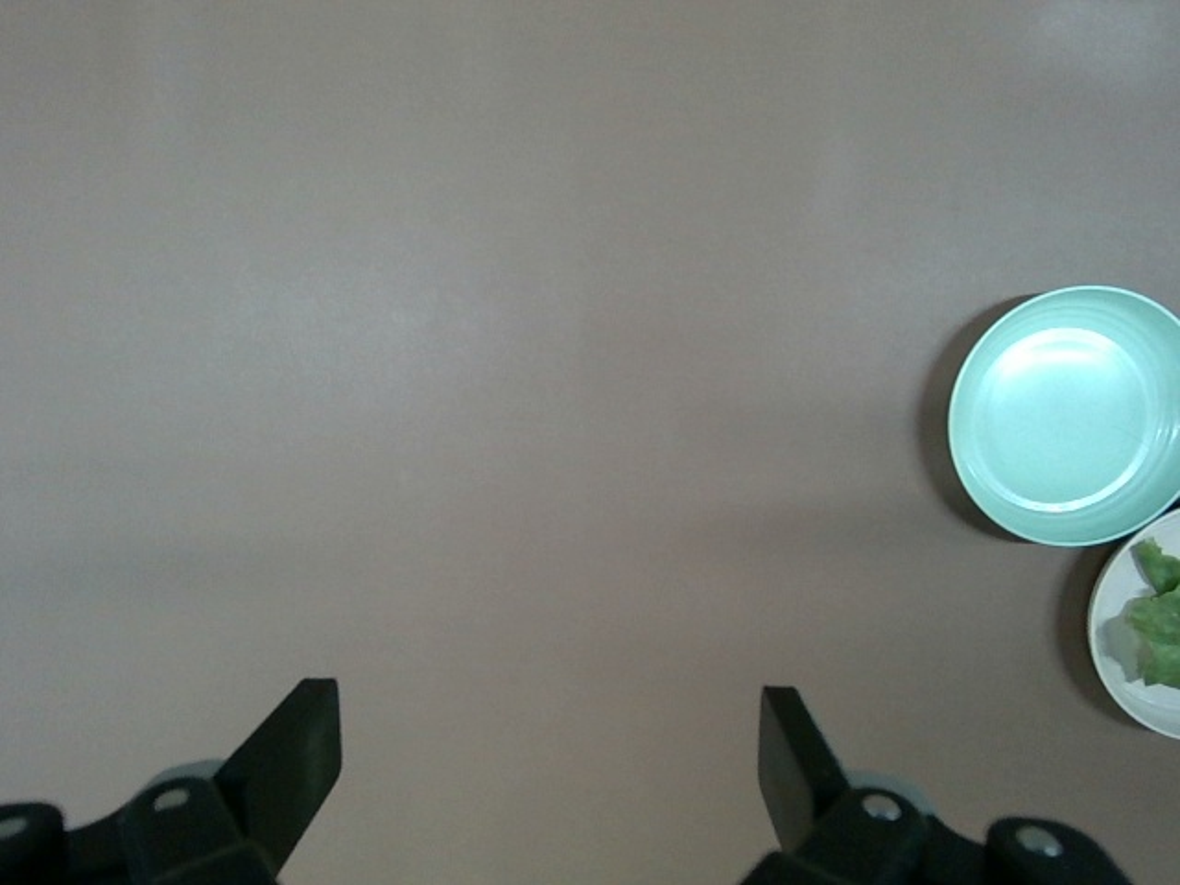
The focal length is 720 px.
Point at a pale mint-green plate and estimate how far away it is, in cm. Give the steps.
Position in the image: (1068, 413)
Opposite edges: (1063, 288), (1063, 546)
Size in pixels = 546 - 288 = 258 px
True size ≈ 19.9 cm
Distance = focal length × true size / size in pixels = 720 × 19.9 / 258 = 55.5 cm
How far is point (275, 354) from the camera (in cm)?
56.8
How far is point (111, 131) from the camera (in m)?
0.550
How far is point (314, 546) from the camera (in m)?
0.586
